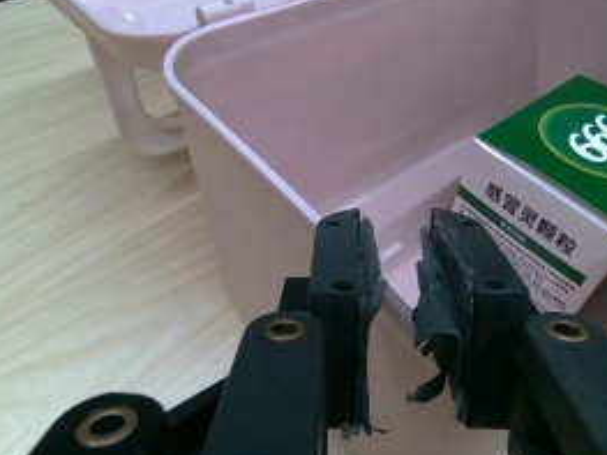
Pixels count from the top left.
How far does pixel 144,195 lie from the point of view of this shot? Don't use digits.
thirty centimetres
depth from camera for pixel 384,70
Don't use digits.
twenty-four centimetres
Out of pixel 91,169 and pixel 356,84, which is closer in?
pixel 356,84
Of pixel 5,285 and pixel 47,12, which one is farther from the camera?
pixel 47,12
Depth estimate for pixel 333,88, please. Don't use digits.
twenty-three centimetres
